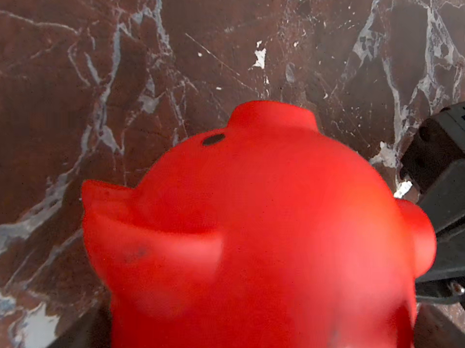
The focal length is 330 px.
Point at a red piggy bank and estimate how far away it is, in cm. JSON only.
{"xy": [261, 254], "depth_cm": 7.2}
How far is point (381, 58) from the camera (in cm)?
25.5
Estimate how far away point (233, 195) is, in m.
0.077
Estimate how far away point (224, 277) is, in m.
0.072
